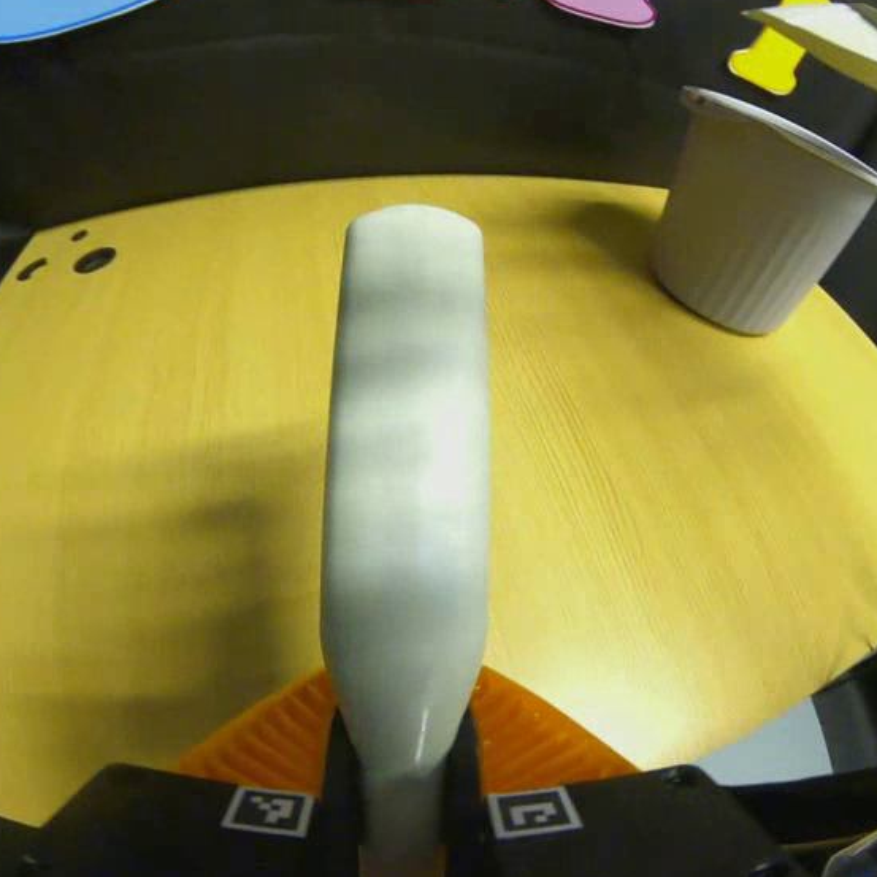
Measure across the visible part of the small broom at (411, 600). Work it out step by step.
Real span: about 3.7 cm
Edge pixels: (322, 599), (489, 602)
Span in the image = sqrt((489 - 322)^2 + (602 - 599)^2) = 167 px
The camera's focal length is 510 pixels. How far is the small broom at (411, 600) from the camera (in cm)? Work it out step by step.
Distance from the camera = focal length * real span / span in the image = 510 * 3.7 / 167 = 11.3 cm
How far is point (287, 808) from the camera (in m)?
0.064
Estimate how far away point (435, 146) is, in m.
0.549
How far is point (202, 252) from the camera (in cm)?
47.7
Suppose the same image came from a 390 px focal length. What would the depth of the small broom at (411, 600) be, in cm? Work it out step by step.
Distance from the camera = focal length * real span / span in the image = 390 * 3.7 / 167 = 8.6 cm
